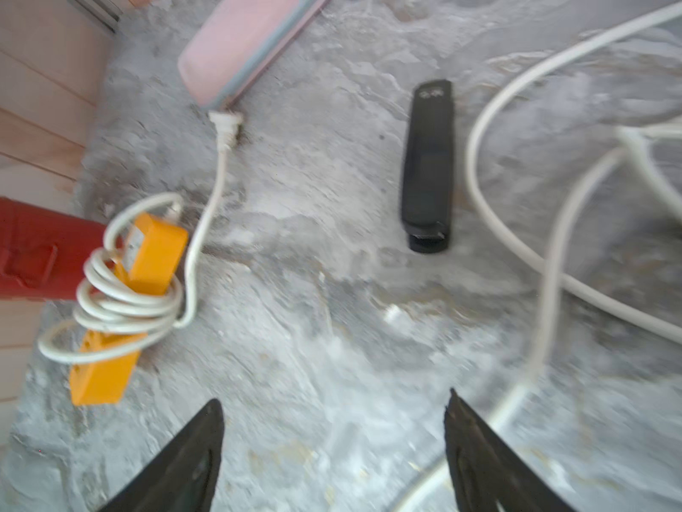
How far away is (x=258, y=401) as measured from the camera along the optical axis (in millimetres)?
235

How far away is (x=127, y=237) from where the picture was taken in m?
0.248

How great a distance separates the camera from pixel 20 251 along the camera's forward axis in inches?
10.16

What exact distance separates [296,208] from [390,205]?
8.4cm

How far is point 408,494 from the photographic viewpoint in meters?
0.182

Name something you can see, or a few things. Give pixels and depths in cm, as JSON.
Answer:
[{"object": "yellow power strip", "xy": [156, 248], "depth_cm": 24.6}]

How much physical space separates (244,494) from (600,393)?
0.250 m

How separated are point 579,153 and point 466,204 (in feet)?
0.229

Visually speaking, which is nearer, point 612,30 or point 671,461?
point 671,461

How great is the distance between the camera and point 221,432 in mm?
95

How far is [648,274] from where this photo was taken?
0.517 ft

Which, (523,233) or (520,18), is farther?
(520,18)

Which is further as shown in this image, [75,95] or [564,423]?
[75,95]

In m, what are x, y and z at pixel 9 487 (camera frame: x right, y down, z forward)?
(-0.402, 0.262, 0.342)

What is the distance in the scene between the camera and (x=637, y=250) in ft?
0.528

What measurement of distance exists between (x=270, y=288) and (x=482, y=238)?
170 mm

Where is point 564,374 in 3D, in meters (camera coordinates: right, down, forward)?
(0.126, 0.062, 0.164)

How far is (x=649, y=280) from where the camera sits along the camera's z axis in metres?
0.157
